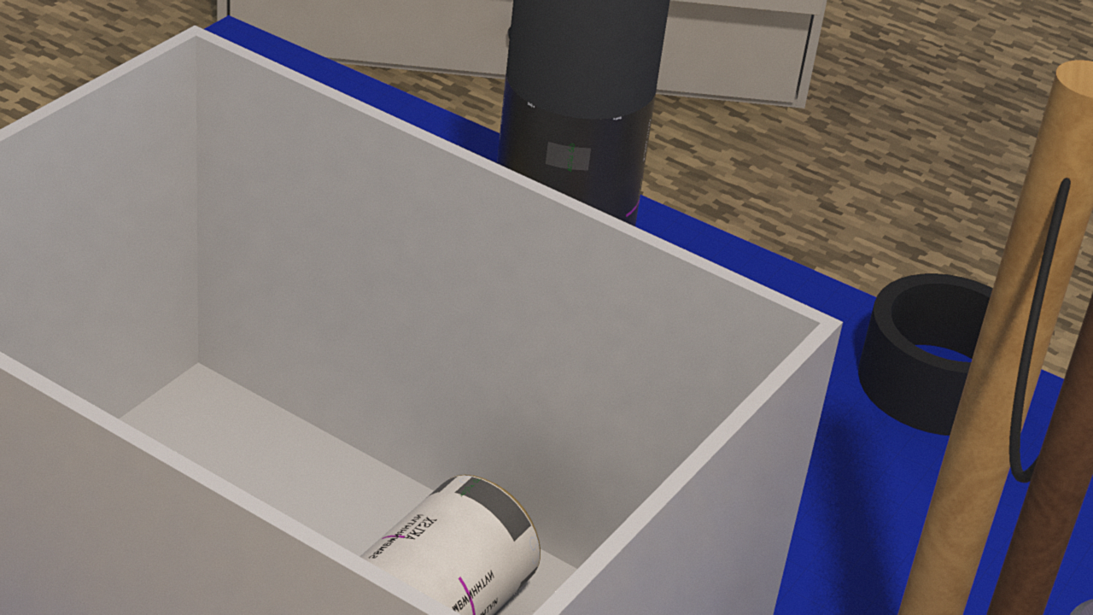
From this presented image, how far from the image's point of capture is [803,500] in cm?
112.7

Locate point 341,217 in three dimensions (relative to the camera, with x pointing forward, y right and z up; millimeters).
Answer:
(1036, -106, 46)

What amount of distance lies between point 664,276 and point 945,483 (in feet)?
0.52

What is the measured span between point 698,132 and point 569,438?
1644 millimetres

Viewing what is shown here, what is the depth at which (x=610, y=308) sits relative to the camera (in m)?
0.96

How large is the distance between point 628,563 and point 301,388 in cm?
38.7

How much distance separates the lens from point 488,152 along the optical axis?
1.38 m

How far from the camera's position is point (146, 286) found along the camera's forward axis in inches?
42.87

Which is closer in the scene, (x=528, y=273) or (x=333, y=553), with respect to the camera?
(x=333, y=553)

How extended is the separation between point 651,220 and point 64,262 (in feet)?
1.46

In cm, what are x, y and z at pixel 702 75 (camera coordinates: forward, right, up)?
(265.9, 20.6, 30.7)

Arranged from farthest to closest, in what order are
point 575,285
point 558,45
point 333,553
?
point 558,45 → point 575,285 → point 333,553

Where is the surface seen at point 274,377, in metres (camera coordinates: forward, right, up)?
(1.131, -0.153, -0.040)

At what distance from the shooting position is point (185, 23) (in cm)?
271.6

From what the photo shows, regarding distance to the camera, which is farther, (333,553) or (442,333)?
(442,333)

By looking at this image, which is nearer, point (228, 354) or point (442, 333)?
point (442, 333)

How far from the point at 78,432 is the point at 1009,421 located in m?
0.39

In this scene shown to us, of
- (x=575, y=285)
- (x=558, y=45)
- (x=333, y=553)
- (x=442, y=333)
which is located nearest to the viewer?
(x=333, y=553)

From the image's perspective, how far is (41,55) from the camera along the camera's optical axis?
8.574ft

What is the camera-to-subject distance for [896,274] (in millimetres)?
2412

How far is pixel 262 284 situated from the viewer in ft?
3.60

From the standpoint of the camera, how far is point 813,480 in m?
1.14

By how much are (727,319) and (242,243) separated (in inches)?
11.98
